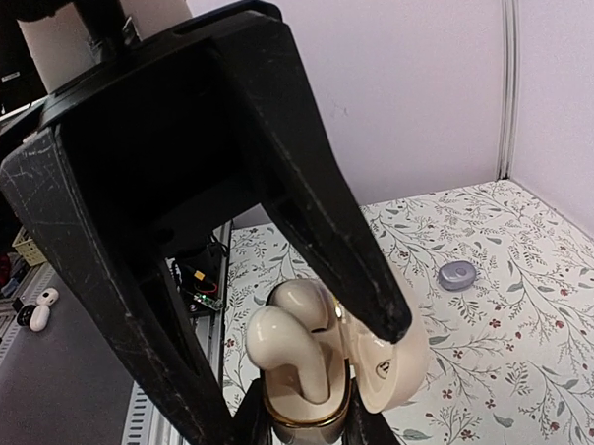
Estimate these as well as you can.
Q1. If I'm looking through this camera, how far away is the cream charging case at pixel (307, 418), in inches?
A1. 3 in

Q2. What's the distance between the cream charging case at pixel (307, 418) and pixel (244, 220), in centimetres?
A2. 72 cm

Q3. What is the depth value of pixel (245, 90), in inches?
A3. 3 in

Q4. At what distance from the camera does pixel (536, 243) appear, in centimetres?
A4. 52 cm

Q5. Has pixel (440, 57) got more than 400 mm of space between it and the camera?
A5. yes

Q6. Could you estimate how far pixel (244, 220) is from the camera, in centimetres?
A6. 78 cm

